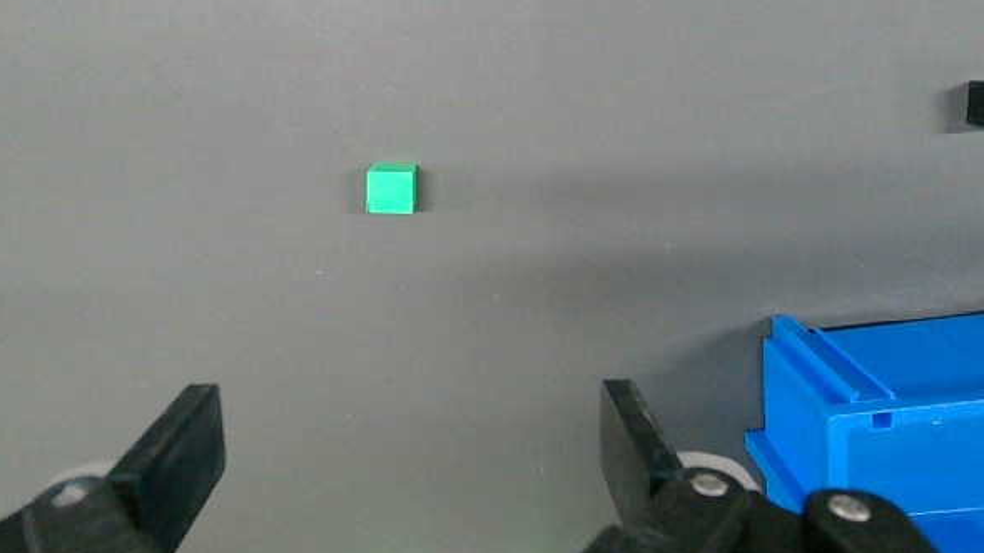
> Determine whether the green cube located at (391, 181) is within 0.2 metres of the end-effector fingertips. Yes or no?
No.
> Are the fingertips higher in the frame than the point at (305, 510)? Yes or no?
Yes.
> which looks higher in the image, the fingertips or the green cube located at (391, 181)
The green cube located at (391, 181).
